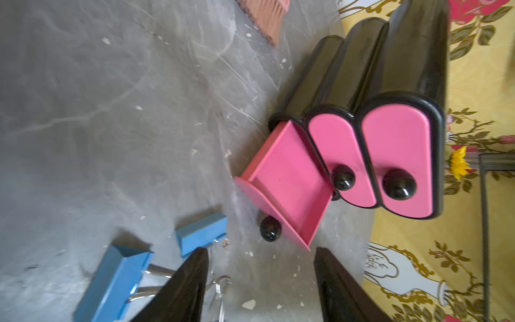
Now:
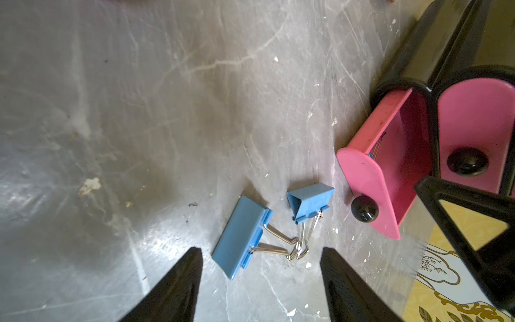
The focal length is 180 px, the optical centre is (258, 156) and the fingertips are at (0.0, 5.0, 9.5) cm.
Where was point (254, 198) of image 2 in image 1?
[127, 244]
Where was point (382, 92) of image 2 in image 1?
[273, 122]
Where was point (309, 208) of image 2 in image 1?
[201, 241]
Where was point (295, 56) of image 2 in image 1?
[165, 102]
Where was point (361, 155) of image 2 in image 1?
[245, 183]
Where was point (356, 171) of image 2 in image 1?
[253, 196]
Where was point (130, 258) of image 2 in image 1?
out of view
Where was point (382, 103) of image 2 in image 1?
[274, 131]
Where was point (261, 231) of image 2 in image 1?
[141, 275]
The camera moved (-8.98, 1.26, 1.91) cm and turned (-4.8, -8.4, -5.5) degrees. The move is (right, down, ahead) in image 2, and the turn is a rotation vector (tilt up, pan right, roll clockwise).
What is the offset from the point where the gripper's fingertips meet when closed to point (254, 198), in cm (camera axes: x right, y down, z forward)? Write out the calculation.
In image 1: (127, 244)
Lens distortion: small
Without the rotation = (127, 244) rotated by (4.8, 8.4, 5.5) degrees = (161, 209)
Parallax in x = 161 − 254 = -93 px
Pixels from centre = 161 − 258 = -97 px
Depth = (focal length × move right − pixels from centre × move ahead) / parallax = (180 × (-8.98) − (-97) × 1.91) / (-93) = (-1616.4 − (-185.27)) / (-93) = -1431.13 / (-93) = 15.4 cm
Right of the camera ≈ -0.3 cm
Down from the camera ≈ 3.4 cm
From the fingertips = (right, down, depth) − fingertips = (-0.3, 3.4, 15.4) − (0.0, 5.0, 9.5) = (-0.3, -1.6, 5.9) cm
Would closing now pinch that exact spot? no
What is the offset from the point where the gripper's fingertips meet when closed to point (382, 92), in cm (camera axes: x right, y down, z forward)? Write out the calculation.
In image 1: (273, 122)
Lens distortion: small
Without the rotation = (273, 122) rotated by (4.8, 8.4, 5.5) degrees = (305, 108)
Parallax in x = 305 − 382 = -77 px
Pixels from centre = 305 − 258 = 47 px
Depth = (focal length × move right − pixels from centre × move ahead) / parallax = (180 × (-8.98) − 47 × 1.91) / (-77) = (-1616.4 − 89.77) / (-77) = -1706.17 / (-77) = 22.2 cm
Right of the camera ≈ 15.2 cm
Down from the camera ≈ -7.4 cm
From the fingertips = (right, down, depth) − fingertips = (15.2, -7.4, 22.2) − (0.0, 5.0, 9.5) = (15.2, -12.4, 12.7) cm
Would closing now pinch that exact spot? no
